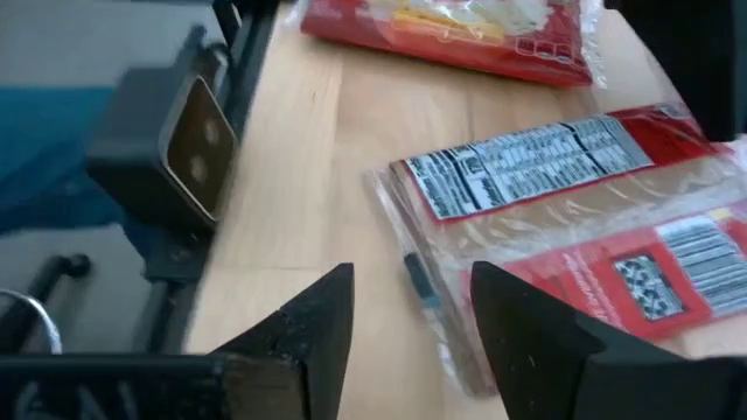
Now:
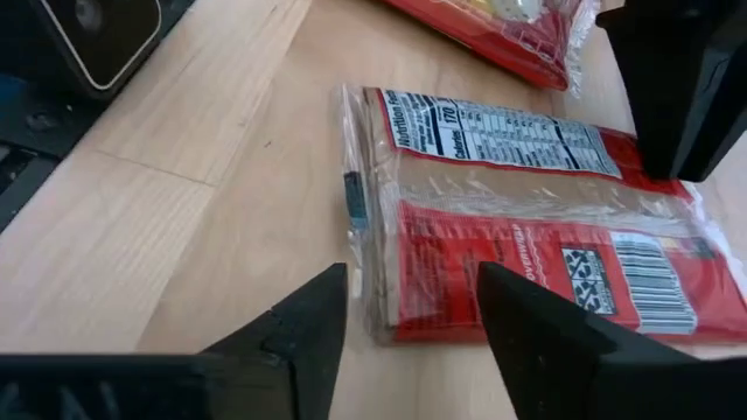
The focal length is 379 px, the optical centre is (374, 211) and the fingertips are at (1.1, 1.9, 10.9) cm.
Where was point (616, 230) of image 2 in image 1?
[662, 223]
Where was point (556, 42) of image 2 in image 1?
[570, 40]
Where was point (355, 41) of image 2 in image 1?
[388, 99]
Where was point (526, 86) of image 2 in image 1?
[552, 90]
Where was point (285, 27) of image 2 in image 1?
[326, 111]
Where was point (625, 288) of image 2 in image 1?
[686, 281]
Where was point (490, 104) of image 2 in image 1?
[511, 131]
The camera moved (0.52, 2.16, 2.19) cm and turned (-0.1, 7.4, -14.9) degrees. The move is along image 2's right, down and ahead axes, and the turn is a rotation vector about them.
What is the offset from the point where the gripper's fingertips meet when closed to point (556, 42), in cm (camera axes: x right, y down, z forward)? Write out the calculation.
In image 1: (570, 40)
Lens distortion: small
Corrected for the turn = (570, 40) rotated by (0.1, -7.4, 14.9) degrees = (546, 96)
Parallax in y = 96 - 42 = 54 px
Pixels from centre = 96 - 211 = -115 px
Depth = (focal length * move down - pixels from centre * move ahead) / parallax = (379 * 2.16 - (-115) * 2.19) / 54 = (818.64 - (-251.85)) / 54 = 1070.49 / 54 = 19.8 cm
Right of the camera: about 9.6 cm
Down from the camera: about -9.0 cm
From the fingertips = (right, down, depth) - fingertips = (9.6, -9.0, 19.8) - (1.1, 1.9, 10.9) = (8.5, -10.9, 8.9) cm
Between the fingers? no
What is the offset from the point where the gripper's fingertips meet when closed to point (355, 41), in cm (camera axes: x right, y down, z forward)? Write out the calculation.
In image 1: (388, 99)
Lens distortion: small
Corrected for the turn = (388, 99) rotated by (0.1, -7.4, 14.9) degrees = (368, 99)
Parallax in y = 99 - 41 = 58 px
Pixels from centre = 99 - 211 = -112 px
Depth = (focal length * move down - pixels from centre * move ahead) / parallax = (379 * 2.16 - (-112) * 2.19) / 58 = (818.64 - (-245.28)) / 58 = 1063.92 / 58 = 18.3 cm
Right of the camera = (x - centre x) * depth / focal length = (355 - 374) * 18.3 / 379 = -0.9 cm
Down from the camera = (y - centre y) * depth / focal length = (41 - 211) * 18.3 / 379 = -8.2 cm
From the fingertips = (right, down, depth) - fingertips = (-0.9, -8.2, 18.3) - (1.1, 1.9, 10.9) = (-2.0, -10.1, 7.4) cm
Between the fingers? no
